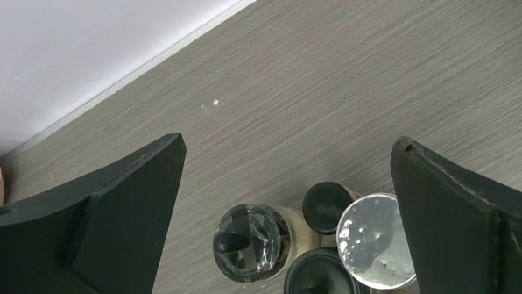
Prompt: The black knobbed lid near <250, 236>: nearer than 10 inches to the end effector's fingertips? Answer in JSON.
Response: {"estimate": true}

